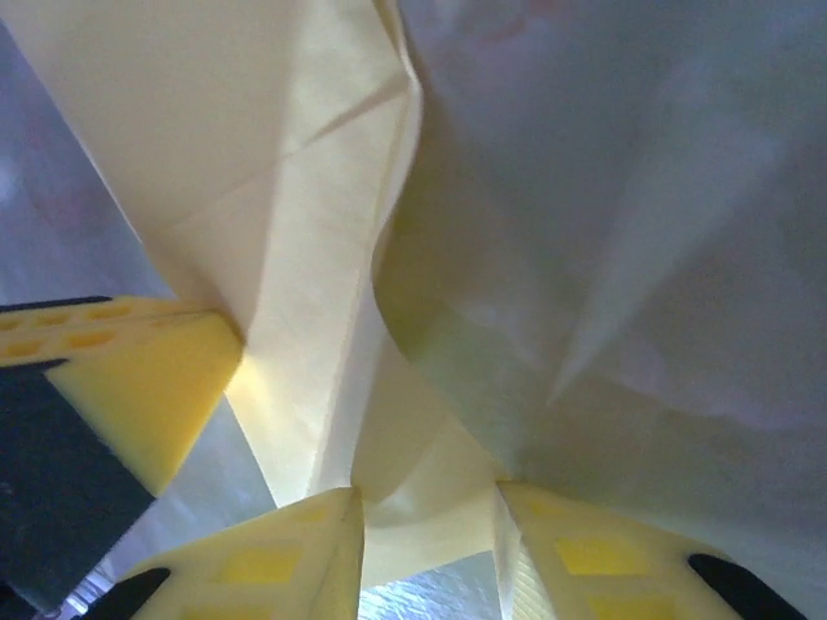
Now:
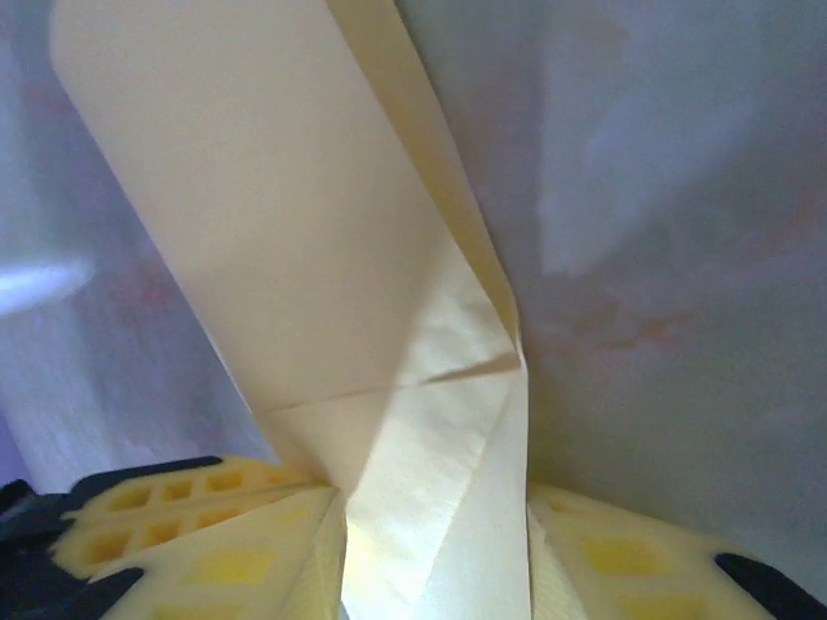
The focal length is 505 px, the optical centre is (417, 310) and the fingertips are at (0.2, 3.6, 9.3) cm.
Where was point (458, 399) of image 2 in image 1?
[345, 149]
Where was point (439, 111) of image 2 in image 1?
out of view
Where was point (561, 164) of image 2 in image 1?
out of view
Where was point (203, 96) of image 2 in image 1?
out of view
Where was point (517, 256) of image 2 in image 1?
out of view
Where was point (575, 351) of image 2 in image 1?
[462, 52]
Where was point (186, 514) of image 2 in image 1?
[54, 335]
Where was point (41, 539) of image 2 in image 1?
out of view
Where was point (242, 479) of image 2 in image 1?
[130, 311]
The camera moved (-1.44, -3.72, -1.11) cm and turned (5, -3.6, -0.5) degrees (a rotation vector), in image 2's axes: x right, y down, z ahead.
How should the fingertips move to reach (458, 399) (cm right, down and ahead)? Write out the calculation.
Match in image 1: (345, 149)
Lens distortion: small
Without the rotation = (345, 149) rotated by (-5, 3.6, 0.5) degrees = (380, 197)
Shift in y = 197 - 399 = -202 px
Pixels from centre = 197 - 310 = -113 px
Depth = (focal length * move down - pixels from centre * move ahead) / shift = (505 * (-3.72) - (-113) * (-1.11)) / (-202) = (-1878.6 - 125.43) / (-202) = -2004.03 / (-202) = 9.9 cm
Right of the camera = (x - centre x) * depth / focal length = (458 - 417) * 9.9 / 505 = 0.8 cm
Down from the camera = (y - centre y) * depth / focal length = (399 - 310) * 9.9 / 505 = 1.7 cm
Offset = (right, down, depth) - fingertips = (0.8, 1.7, 9.9) - (0.2, 3.6, 9.3) = (0.6, -1.9, 0.6) cm
Between the fingers? maybe
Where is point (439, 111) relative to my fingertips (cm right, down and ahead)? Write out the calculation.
Match in image 1: out of view, so can't triangulate
Depth ~ 8.3 cm
Right of the camera = (x - centre x) * depth / focal length = (439 - 417) * 8.3 / 505 = 0.4 cm
Down from the camera = (y - centre y) * depth / focal length = (111 - 310) * 8.3 / 505 = -3.3 cm
Offset = (right, down, depth) - fingertips = (0.4, -3.3, 8.3) - (0.2, 3.6, 9.3) = (0.2, -6.9, -1.0) cm
Between the fingers? no
